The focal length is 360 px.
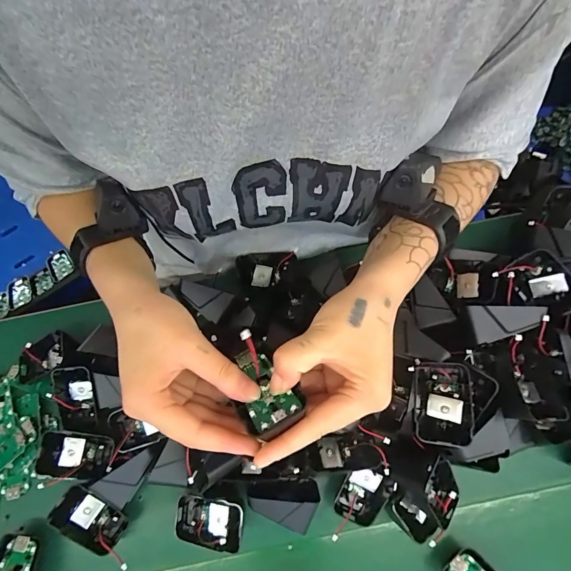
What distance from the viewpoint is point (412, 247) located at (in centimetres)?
28.4

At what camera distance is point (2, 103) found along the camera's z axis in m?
0.23

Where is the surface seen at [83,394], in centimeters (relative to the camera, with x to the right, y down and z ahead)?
(-22.2, 12.1, 36.3)

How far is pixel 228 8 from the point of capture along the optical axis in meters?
0.18

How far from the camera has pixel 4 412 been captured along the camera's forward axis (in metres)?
0.36

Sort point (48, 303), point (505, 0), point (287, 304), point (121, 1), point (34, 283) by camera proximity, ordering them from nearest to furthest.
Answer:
point (121, 1), point (505, 0), point (287, 304), point (48, 303), point (34, 283)

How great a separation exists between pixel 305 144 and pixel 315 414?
7.04 inches

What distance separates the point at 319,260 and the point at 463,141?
0.596ft

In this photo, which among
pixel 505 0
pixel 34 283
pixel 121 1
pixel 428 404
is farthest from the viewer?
pixel 34 283

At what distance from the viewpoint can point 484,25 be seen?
0.22m

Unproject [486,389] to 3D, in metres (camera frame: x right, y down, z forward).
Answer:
(0.177, 0.095, 0.326)

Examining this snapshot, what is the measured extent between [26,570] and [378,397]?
37.4 cm

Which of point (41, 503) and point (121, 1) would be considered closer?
point (121, 1)

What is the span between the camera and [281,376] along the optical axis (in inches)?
8.78

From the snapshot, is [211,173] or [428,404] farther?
[428,404]

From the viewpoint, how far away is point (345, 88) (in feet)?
0.73

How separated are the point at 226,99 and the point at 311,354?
159 mm

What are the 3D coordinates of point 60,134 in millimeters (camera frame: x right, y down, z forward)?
(-152, -99, 235)

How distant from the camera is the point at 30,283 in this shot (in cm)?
63.2

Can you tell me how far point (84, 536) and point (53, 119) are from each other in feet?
1.21

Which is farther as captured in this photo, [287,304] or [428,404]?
[287,304]

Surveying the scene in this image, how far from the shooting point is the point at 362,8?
0.617ft

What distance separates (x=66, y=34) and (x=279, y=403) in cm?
23.4
